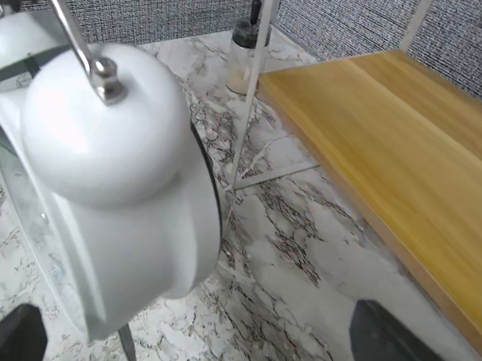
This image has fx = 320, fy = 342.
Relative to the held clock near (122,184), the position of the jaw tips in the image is lower.
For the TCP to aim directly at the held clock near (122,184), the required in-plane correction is 0.021 m to the left and 0.039 m up.
